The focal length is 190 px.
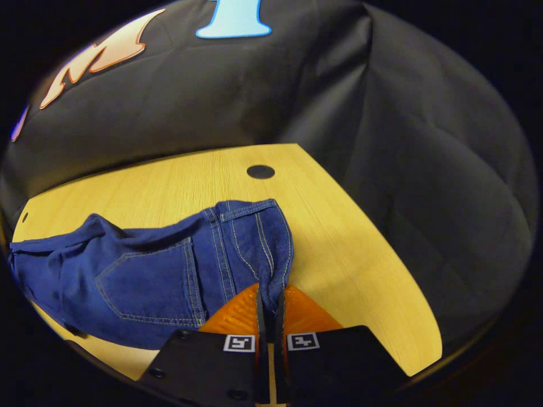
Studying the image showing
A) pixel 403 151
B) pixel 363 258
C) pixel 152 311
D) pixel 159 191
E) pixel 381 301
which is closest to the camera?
pixel 152 311

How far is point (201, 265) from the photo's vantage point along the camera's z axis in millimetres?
166

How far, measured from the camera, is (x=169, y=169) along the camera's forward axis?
0.330m

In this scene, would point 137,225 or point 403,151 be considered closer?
point 137,225

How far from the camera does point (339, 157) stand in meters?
0.537

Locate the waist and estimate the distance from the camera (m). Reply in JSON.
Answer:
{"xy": [246, 226], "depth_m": 0.202}

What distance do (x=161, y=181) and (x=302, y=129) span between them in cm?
37.1

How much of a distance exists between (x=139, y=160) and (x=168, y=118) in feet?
0.457

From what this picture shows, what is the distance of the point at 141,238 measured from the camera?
6.89 inches

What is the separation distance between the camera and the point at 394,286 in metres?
0.174

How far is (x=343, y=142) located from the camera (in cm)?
49.8

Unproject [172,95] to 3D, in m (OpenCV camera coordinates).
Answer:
(-0.201, -0.254, 0.267)

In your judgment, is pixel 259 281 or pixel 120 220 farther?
pixel 120 220

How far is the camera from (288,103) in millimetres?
376

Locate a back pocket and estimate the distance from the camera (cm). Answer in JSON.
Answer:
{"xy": [150, 283], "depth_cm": 14.1}

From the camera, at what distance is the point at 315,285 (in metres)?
0.177

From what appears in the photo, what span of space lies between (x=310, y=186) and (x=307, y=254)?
163 millimetres

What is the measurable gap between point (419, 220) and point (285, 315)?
0.512 m

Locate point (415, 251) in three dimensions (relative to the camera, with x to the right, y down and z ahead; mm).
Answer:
(438, 162, 401)
